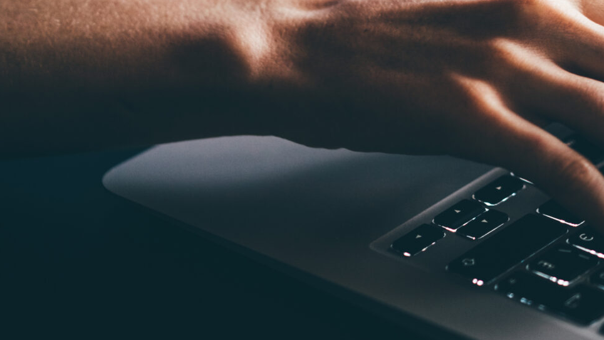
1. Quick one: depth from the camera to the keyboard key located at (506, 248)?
0.503 m
